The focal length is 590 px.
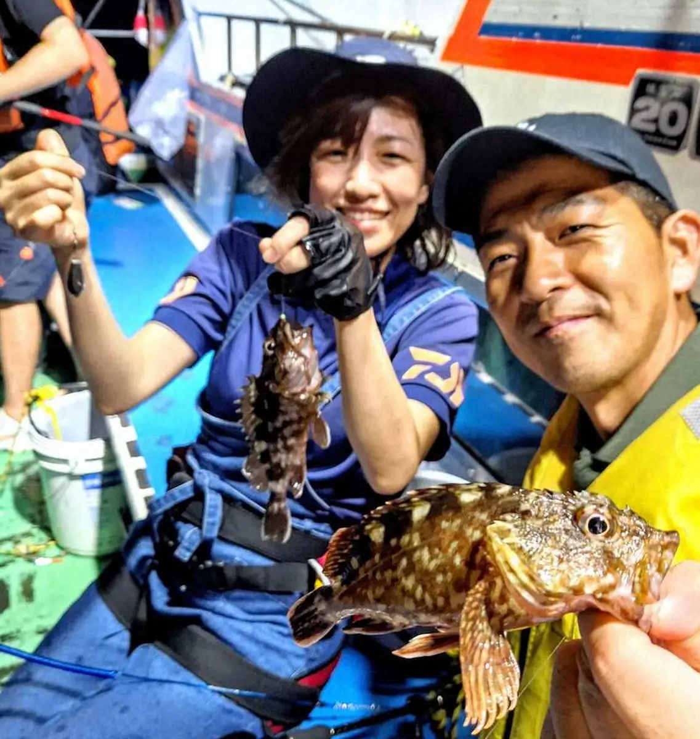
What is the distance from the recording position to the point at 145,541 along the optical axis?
1.72 metres

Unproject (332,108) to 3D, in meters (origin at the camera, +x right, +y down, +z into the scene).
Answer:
(-0.04, -0.63, 1.43)

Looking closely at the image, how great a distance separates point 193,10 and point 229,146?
185 cm

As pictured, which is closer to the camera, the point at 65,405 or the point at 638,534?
the point at 638,534

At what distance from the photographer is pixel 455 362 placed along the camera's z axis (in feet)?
4.90

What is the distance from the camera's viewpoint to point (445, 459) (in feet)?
7.93

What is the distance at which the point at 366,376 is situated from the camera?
1.17 meters

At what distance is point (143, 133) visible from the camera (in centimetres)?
537

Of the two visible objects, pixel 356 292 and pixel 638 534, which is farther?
pixel 356 292

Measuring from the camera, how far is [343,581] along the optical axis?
100 cm

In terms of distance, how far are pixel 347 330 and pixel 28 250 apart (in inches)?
86.7

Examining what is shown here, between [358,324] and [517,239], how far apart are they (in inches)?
13.3

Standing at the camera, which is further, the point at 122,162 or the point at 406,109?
the point at 122,162

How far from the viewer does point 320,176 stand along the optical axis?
4.64 ft

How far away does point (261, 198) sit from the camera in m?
3.19

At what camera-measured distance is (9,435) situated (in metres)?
2.99

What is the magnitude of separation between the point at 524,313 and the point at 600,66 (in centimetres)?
101

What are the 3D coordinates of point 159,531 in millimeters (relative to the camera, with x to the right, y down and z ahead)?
(-524, 447, 1640)

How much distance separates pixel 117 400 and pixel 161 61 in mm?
5686

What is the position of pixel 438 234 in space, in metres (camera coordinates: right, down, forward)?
(0.25, -0.38, 1.69)

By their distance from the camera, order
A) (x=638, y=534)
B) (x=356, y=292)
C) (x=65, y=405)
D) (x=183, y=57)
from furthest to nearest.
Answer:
1. (x=183, y=57)
2. (x=65, y=405)
3. (x=356, y=292)
4. (x=638, y=534)

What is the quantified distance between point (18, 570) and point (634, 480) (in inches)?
95.8

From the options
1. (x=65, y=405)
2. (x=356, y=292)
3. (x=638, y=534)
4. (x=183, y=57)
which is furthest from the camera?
(x=183, y=57)
